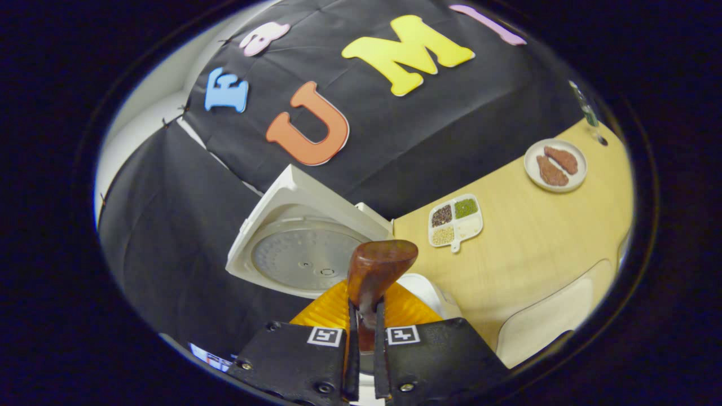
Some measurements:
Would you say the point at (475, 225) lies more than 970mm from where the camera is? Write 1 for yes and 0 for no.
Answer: 0
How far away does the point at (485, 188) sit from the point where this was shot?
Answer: about 451mm
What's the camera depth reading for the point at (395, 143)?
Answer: about 568mm
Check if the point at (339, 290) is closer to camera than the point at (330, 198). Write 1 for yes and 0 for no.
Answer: 1
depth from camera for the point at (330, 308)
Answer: about 93mm
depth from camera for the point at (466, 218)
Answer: about 432mm
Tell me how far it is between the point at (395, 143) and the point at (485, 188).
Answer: about 333mm
